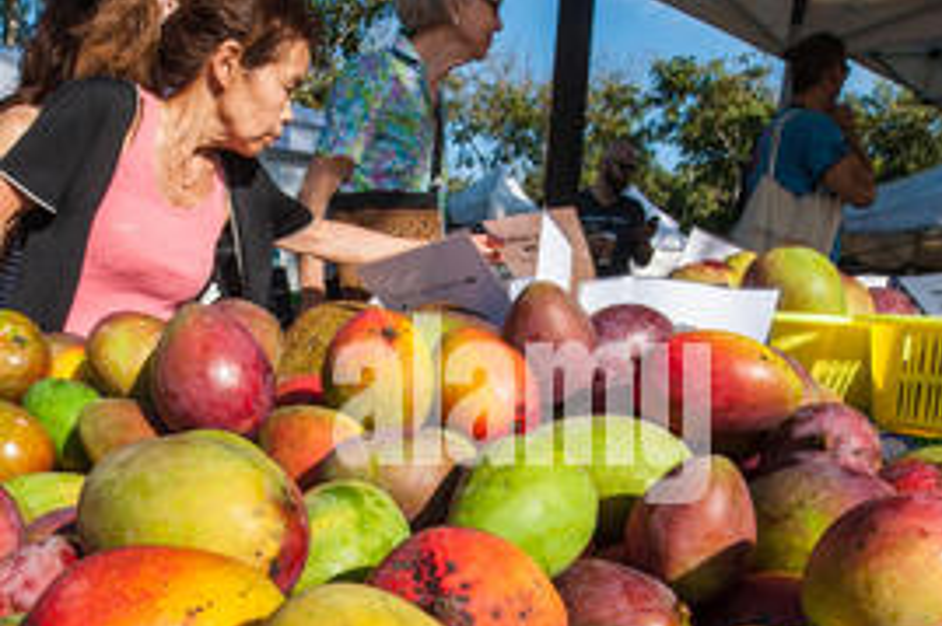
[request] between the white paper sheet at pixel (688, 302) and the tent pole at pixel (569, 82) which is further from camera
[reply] the tent pole
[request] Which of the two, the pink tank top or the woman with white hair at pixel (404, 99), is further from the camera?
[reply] the woman with white hair
